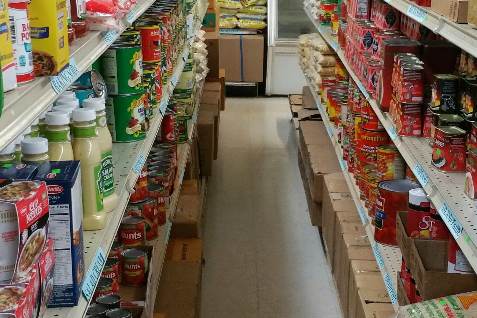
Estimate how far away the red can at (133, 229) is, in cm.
255.7
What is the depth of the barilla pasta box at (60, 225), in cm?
122.9
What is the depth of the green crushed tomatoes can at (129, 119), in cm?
224.0
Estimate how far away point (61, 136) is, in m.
1.390
